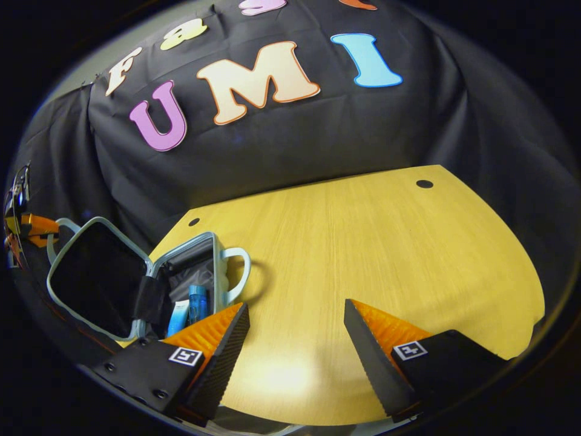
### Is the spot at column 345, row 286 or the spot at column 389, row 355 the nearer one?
spot at column 389, row 355

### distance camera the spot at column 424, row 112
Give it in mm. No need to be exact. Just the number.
451

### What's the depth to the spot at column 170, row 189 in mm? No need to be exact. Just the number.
773

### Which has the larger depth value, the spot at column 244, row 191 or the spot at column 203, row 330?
spot at column 244, row 191

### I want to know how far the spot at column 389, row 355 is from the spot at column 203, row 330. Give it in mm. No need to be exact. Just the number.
111

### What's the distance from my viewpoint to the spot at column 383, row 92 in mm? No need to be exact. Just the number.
444

